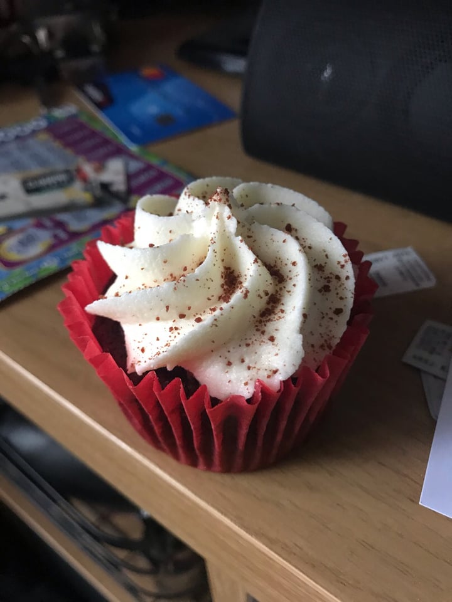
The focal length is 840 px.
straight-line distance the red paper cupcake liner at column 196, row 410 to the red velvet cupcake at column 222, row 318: 0.020 m
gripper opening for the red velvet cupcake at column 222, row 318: 0.067 m
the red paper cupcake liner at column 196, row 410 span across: 0.062 m
